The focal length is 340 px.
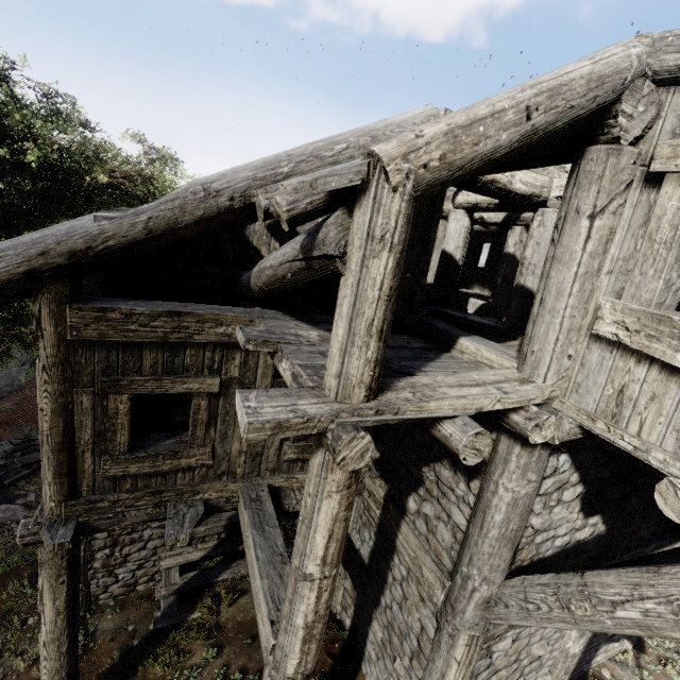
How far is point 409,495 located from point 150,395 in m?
6.06

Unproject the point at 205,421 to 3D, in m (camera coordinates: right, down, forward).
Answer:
(-1.88, 1.14, 4.75)

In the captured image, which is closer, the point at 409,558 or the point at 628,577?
the point at 628,577

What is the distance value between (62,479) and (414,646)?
5.26m

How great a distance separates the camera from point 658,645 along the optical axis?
22.8 ft

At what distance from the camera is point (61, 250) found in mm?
3434

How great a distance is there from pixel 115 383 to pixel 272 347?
209 cm

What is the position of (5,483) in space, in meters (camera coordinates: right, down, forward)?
(-11.13, 4.80, 11.33)

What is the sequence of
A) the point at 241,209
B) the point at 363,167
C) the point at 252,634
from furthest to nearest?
the point at 252,634, the point at 241,209, the point at 363,167

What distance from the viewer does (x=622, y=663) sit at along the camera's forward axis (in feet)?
21.5

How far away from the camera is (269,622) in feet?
11.5

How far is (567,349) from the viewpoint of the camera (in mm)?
3174

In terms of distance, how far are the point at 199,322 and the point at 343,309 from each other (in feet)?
8.48

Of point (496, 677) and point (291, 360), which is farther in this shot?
point (496, 677)

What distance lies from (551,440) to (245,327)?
3311 millimetres

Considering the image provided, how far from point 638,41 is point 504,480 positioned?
410 cm

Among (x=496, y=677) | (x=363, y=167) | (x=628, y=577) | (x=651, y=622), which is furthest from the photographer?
(x=496, y=677)

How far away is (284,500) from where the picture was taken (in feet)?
17.5

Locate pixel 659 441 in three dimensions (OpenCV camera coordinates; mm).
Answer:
(2480, 788, 2641)

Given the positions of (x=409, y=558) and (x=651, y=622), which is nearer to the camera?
(x=651, y=622)

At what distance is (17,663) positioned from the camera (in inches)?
250

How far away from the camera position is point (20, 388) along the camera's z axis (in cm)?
1878

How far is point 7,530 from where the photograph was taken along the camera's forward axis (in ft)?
30.9
